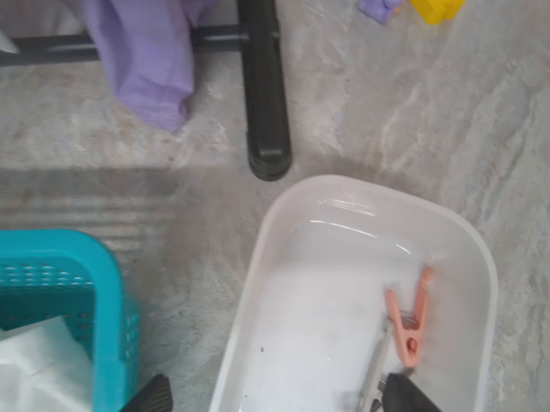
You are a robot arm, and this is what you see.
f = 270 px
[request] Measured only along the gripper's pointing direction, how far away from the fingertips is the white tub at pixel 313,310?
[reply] I'd say 12.3cm.
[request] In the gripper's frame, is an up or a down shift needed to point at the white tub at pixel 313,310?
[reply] You'd move down.
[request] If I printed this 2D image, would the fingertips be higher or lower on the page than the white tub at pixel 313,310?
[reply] In the 2D image, the fingertips appear lower than the white tub at pixel 313,310.
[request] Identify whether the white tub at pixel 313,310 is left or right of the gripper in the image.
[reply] Easy: right.
